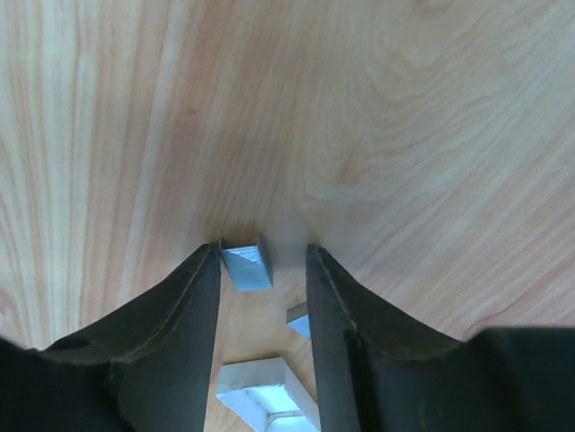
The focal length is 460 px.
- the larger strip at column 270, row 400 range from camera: 198 millimetres.
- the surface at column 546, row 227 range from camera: 142 millimetres.
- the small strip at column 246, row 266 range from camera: 148 millimetres.
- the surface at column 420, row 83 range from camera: 109 millimetres.
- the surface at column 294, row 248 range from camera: 149 millimetres.
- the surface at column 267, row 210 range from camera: 137 millimetres.
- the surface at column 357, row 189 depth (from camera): 131 millimetres.
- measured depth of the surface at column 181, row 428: 86 millimetres.
